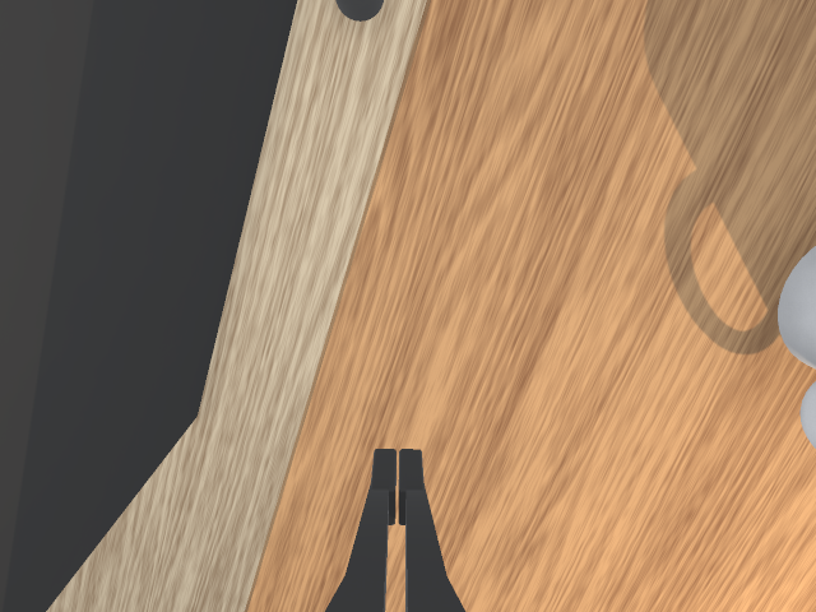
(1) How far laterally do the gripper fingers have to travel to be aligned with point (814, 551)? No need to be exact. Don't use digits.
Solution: right two hundred sixty-two millimetres
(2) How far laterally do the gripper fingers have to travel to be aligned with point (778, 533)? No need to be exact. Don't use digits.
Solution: right two hundred thirty-six millimetres
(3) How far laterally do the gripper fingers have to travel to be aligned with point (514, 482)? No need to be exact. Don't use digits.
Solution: right sixty-eight millimetres
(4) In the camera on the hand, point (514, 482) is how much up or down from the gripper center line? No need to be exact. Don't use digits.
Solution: down ninety-five millimetres
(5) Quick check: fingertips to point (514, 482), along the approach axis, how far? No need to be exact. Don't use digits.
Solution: one hundred thirty-one millimetres
